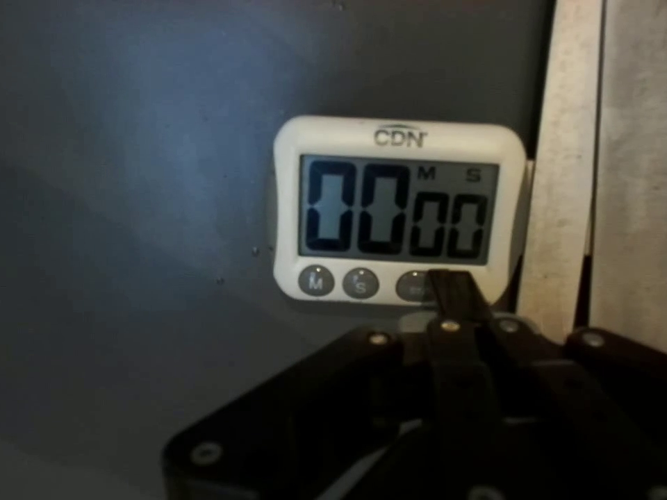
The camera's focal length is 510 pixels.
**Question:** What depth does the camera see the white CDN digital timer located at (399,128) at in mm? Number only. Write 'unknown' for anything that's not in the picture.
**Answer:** 156

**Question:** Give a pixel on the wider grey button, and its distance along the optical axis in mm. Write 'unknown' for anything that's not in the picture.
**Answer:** (411,286), 170 millimeters

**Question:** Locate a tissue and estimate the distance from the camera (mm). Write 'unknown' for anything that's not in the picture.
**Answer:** unknown

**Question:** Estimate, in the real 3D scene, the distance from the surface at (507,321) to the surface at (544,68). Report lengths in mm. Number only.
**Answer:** 95

